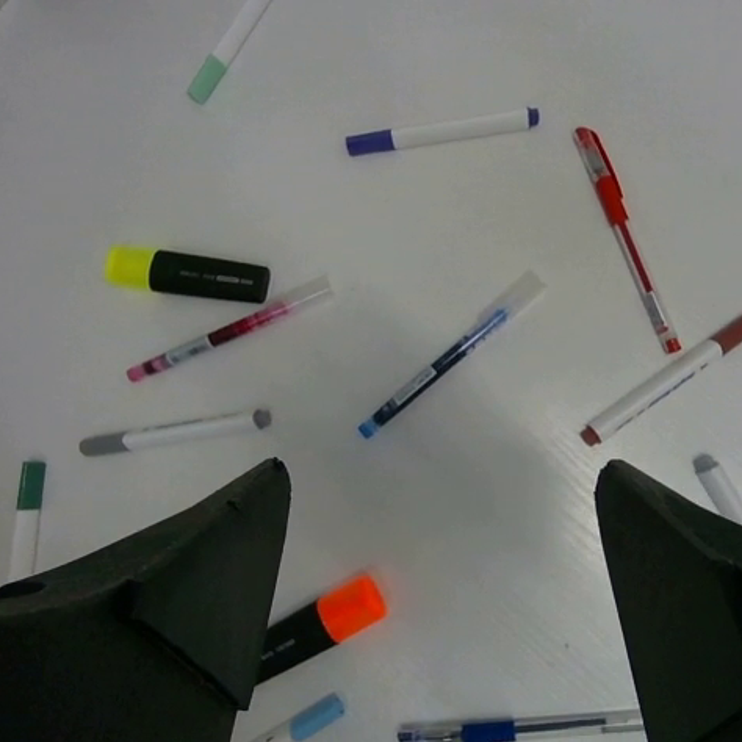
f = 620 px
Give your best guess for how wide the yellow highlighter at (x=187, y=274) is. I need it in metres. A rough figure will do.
0.03 m.
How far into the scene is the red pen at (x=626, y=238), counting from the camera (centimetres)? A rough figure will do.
37 cm.
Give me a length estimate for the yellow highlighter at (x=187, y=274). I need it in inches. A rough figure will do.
4 in.
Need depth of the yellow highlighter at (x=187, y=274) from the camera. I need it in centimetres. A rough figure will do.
38 cm.
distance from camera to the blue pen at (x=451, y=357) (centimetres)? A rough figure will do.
37 cm.
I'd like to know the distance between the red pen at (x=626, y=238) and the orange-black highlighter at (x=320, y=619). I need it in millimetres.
283 mm.
